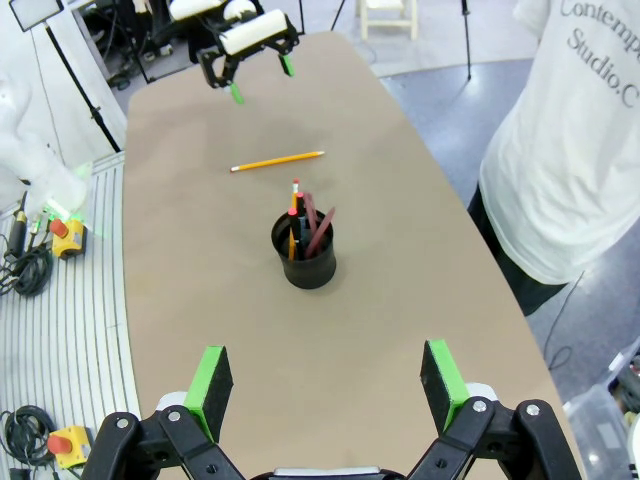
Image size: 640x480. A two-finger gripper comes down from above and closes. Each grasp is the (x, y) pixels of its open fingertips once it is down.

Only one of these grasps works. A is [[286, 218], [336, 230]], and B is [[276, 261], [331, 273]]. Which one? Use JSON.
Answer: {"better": "A", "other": "off_balance"}

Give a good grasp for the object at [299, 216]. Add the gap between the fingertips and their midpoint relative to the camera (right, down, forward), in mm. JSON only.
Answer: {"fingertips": [[283, 221], [340, 228]], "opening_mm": 79, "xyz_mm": [-12, -32, 492]}

